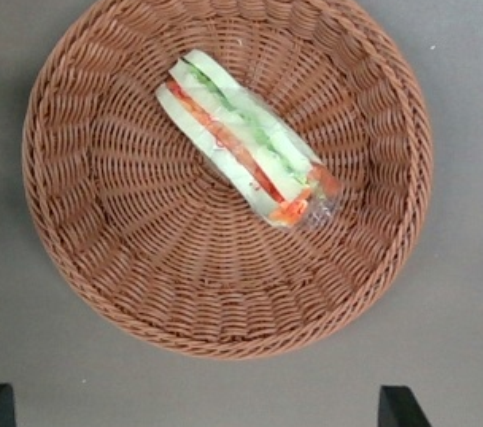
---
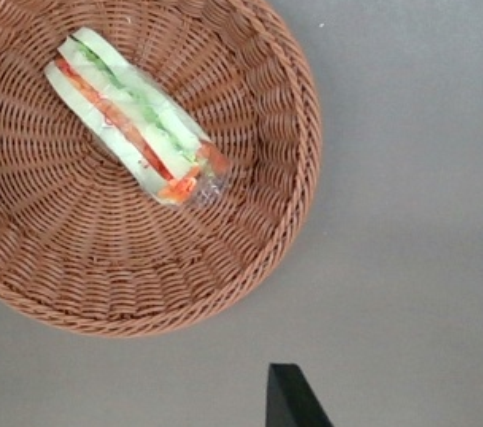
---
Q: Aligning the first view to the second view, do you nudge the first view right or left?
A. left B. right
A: A
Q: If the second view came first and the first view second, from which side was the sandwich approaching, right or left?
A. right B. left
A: B
